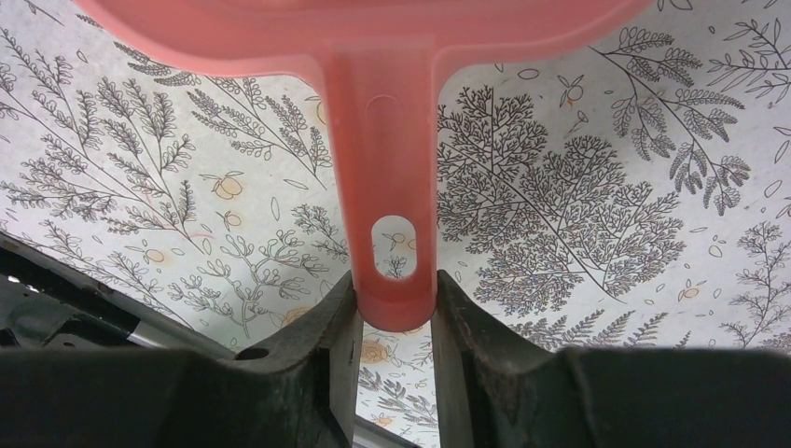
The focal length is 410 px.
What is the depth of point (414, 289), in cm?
11.9
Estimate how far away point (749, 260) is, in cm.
20.5
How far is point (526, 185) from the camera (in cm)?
17.7
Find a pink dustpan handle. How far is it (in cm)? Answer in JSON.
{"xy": [380, 100], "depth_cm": 9.1}
